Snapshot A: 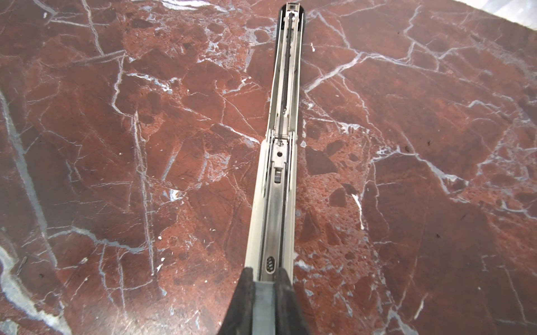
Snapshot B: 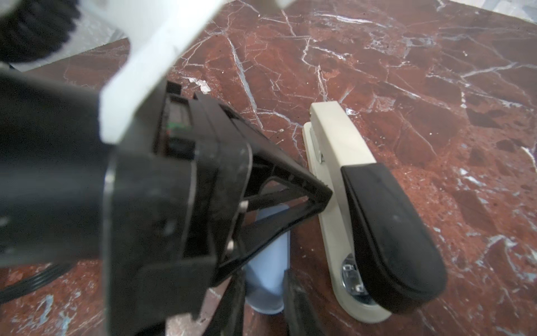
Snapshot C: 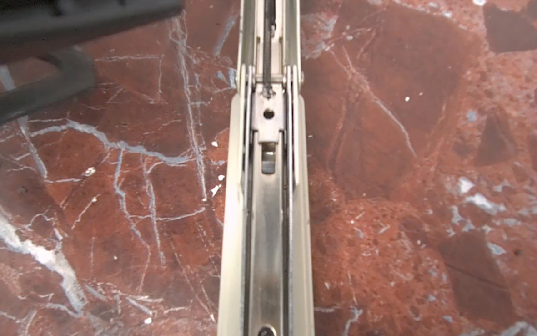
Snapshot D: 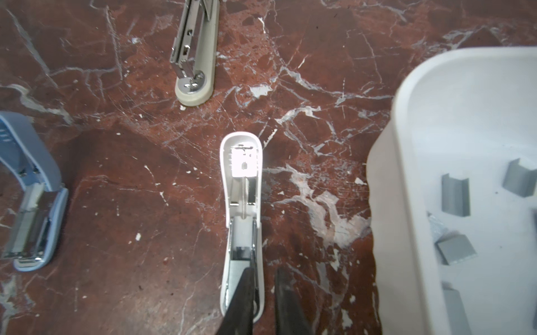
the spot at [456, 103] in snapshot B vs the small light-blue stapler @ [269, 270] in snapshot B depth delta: 10.0 centimetres
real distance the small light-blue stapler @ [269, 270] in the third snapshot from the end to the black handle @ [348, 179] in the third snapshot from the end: 6.4 centimetres
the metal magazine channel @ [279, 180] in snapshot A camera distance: 13.4 centimetres
